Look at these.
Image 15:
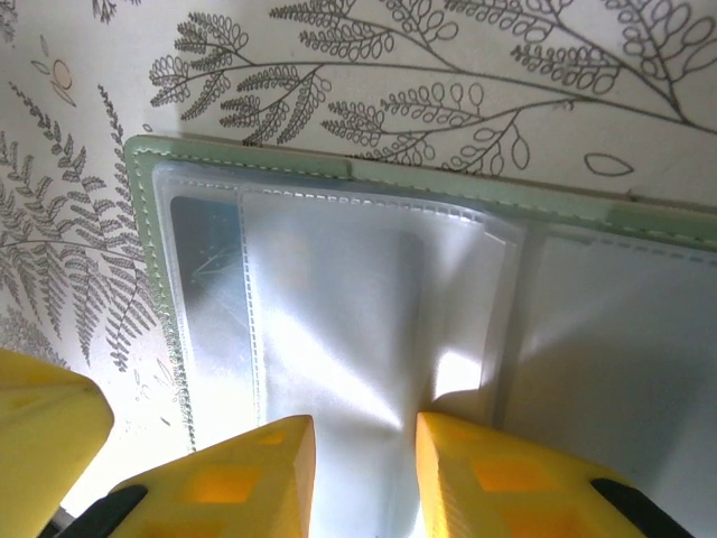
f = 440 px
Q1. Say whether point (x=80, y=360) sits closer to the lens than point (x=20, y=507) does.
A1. No.

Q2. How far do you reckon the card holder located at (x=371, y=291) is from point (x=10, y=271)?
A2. 17.2 cm.

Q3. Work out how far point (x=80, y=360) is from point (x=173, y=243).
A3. 9.8 cm.

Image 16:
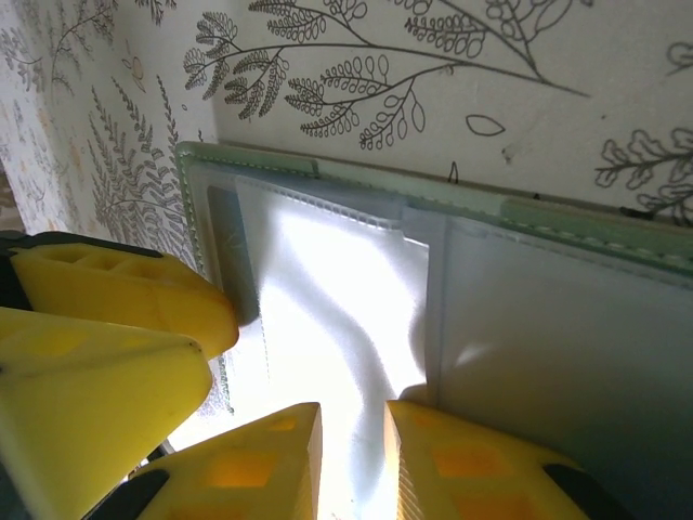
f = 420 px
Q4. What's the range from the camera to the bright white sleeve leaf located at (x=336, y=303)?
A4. 10.1 cm.

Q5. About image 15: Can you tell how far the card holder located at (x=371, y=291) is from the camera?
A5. 8.8 cm.

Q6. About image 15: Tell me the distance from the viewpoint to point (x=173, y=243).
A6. 11.5 cm.

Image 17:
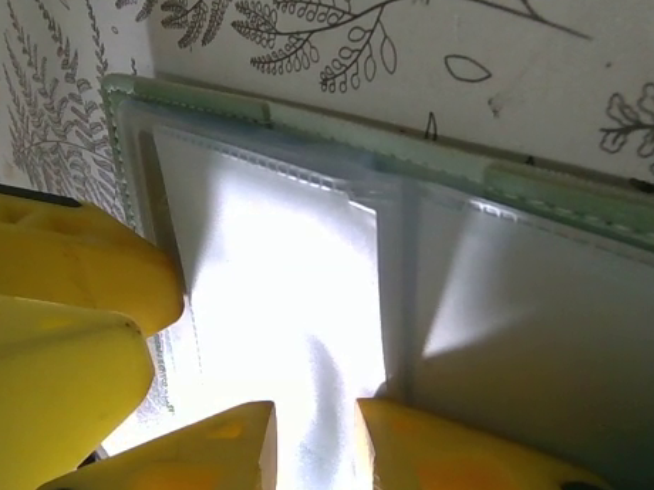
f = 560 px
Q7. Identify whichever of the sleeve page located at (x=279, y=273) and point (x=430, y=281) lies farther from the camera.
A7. The sleeve page located at (x=279, y=273).

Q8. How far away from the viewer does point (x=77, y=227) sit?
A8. 12.8 cm.

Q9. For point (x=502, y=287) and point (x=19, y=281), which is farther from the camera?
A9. Point (x=19, y=281).

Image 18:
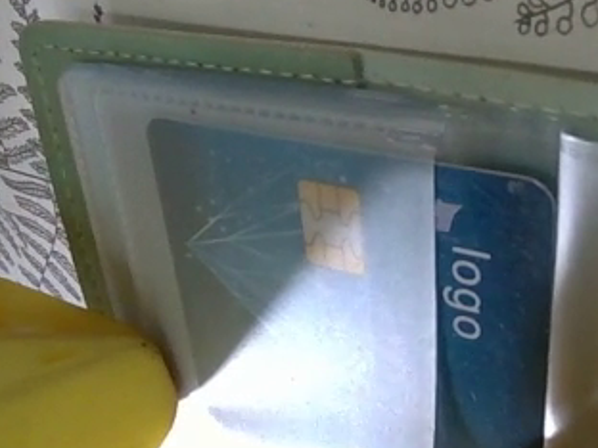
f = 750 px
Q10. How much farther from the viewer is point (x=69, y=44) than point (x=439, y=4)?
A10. 4.0 cm.

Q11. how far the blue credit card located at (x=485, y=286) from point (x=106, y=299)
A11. 7.4 cm.

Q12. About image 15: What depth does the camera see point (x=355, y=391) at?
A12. 10.0 cm.

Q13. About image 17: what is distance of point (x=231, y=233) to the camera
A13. 11.8 cm.

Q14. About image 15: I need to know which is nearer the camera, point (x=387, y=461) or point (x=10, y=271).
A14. Point (x=387, y=461).

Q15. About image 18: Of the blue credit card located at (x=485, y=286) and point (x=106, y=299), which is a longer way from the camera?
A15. Point (x=106, y=299).

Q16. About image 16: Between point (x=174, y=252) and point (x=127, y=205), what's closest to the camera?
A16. Point (x=174, y=252).

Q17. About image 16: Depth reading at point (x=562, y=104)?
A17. 5.7 cm.

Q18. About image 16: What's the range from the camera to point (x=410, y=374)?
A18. 9.0 cm.

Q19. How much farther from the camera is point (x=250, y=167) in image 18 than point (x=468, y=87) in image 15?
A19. 2.7 cm.

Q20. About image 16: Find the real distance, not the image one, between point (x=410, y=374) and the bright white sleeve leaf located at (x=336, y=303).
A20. 2.4 cm.

